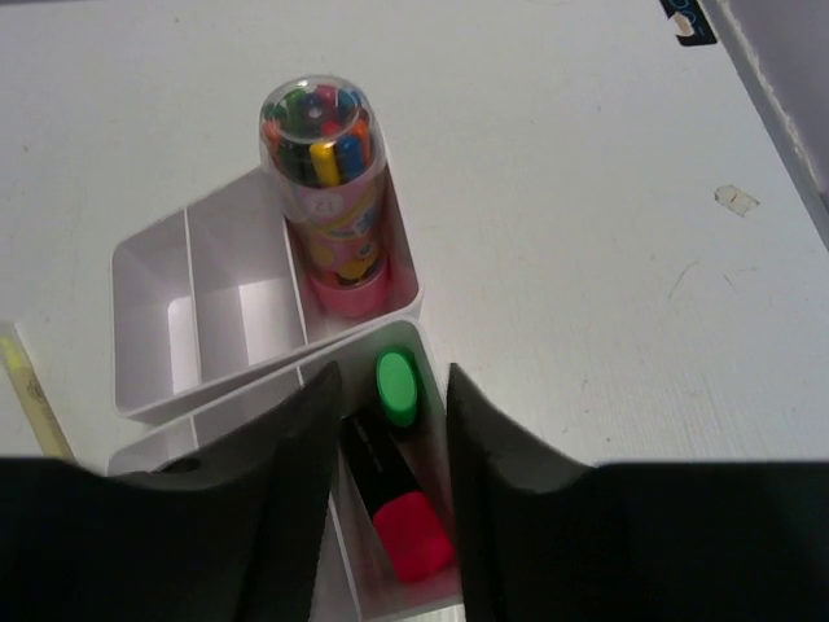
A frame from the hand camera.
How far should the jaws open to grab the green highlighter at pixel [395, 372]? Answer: I'd estimate 0.015 m.
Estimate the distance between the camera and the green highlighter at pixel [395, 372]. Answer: Depth: 0.205 m.
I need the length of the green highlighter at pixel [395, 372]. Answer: About 0.032 m, I think.
